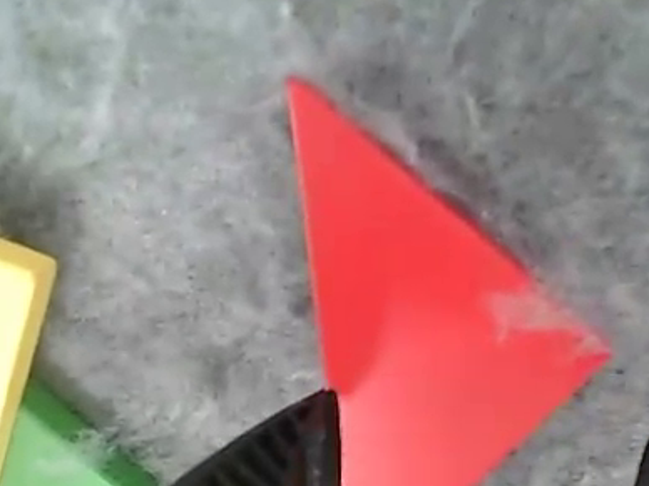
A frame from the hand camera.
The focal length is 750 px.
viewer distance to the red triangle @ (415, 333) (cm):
13.1
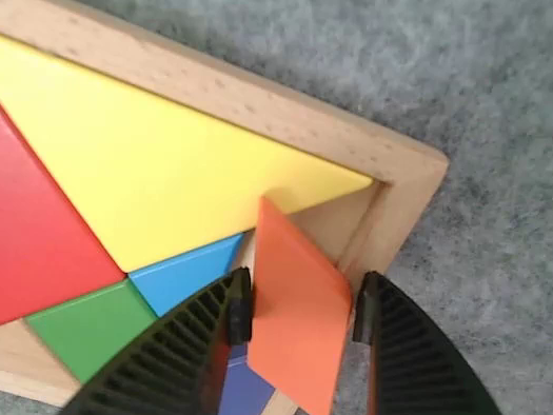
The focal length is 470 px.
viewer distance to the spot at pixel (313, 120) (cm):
10.4
